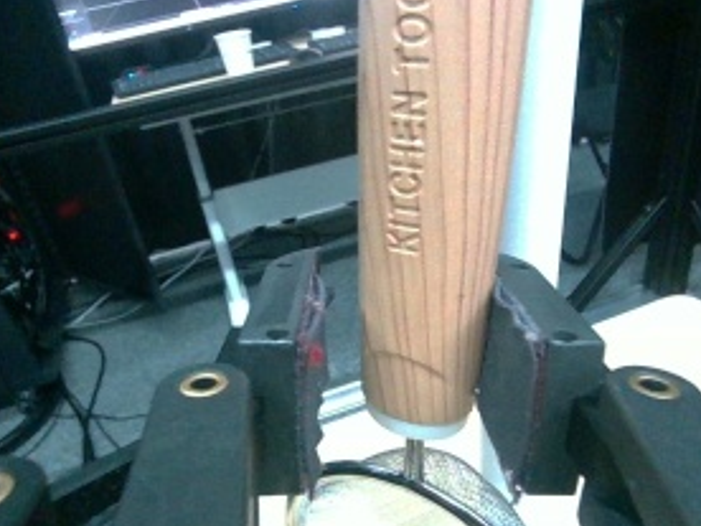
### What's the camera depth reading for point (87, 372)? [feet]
5 feet, roughly.

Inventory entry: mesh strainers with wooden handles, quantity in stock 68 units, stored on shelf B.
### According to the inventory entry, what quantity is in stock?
68 units

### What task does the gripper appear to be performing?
Grasping a kitchen utensil

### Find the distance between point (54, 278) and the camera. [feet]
The camera is 6 feet from point (54, 278).

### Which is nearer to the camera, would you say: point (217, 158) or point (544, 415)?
Pretty sure it's point (544, 415).

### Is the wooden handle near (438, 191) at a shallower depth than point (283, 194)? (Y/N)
Y

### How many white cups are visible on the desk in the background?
One

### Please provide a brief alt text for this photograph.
Robot gripper around a wooden-handled kitchen tool

